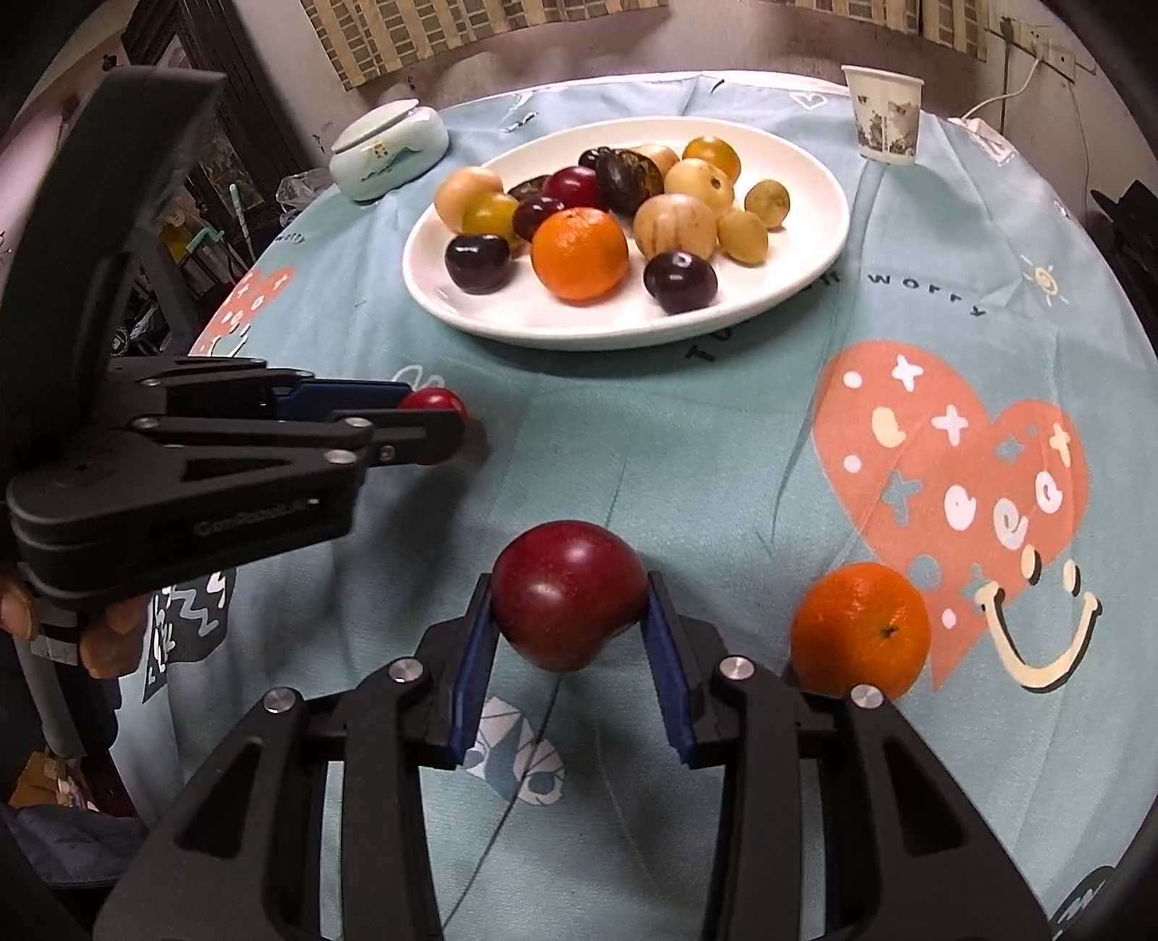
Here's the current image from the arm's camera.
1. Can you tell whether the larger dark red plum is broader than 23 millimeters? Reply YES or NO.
YES
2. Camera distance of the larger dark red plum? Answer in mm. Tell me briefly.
Maybe 100 millimeters.
